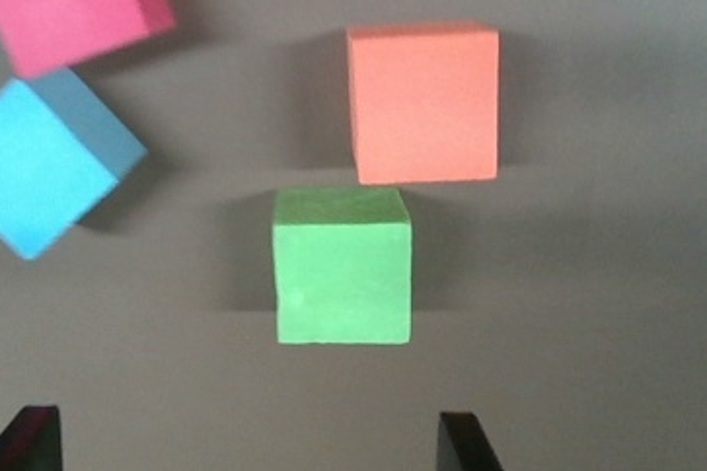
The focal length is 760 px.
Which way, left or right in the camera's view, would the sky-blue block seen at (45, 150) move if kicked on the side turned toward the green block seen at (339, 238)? left
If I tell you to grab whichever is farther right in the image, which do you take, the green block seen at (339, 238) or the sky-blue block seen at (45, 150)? the green block
